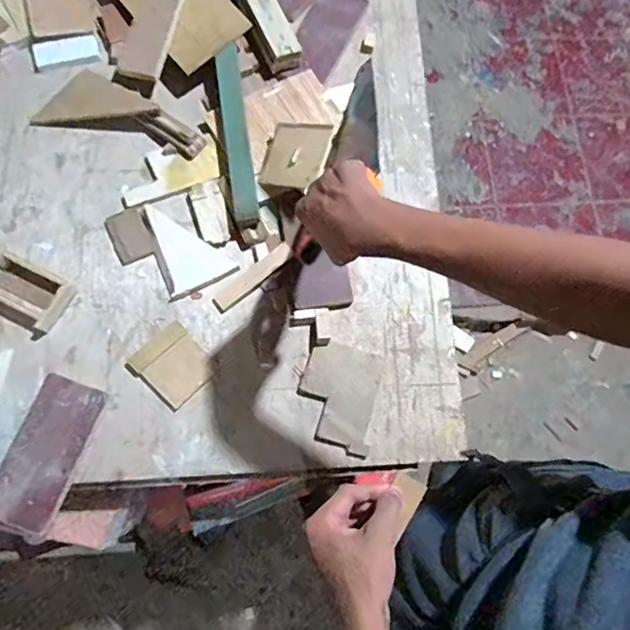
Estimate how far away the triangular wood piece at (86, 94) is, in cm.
85.6
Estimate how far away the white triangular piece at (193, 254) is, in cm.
80.7
